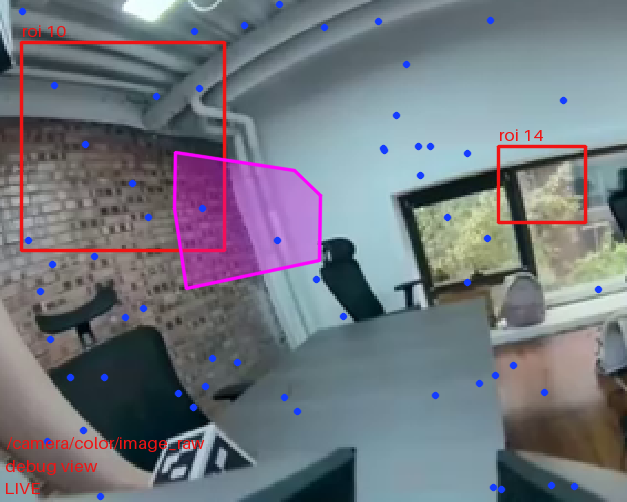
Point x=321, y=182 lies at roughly 242 centimeters from the camera.
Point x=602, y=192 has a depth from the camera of 152 centimeters.
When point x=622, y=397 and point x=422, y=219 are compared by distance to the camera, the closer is point x=622, y=397.
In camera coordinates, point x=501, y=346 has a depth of 181 centimeters.
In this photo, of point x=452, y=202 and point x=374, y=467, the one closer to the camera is point x=374, y=467.
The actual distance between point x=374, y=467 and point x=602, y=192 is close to 248 centimeters.
